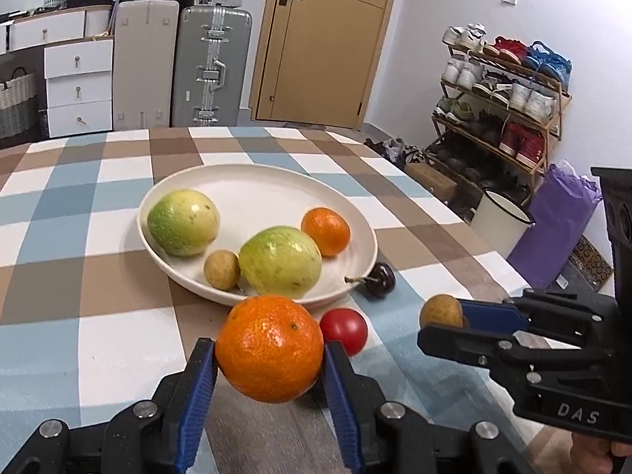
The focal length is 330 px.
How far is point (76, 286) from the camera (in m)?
0.22
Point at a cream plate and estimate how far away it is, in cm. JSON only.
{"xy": [252, 198], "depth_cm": 34.7}
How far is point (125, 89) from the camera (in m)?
1.36
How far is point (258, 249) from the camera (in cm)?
21.0
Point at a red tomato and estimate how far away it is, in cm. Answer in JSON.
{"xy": [340, 324], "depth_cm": 19.0}
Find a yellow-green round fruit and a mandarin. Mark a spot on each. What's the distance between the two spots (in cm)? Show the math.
Yellow-green round fruit: at (182, 222), depth ≈ 22.5 cm
Mandarin: at (270, 343), depth ≈ 10.8 cm
Gap across the image ≈ 8.5 cm
Depth gap = 22.5 − 10.8 = 11.7 cm
Distance = √(gap across the image² + depth gap²) = √(8.5² + 11.7²) = 14.5 cm
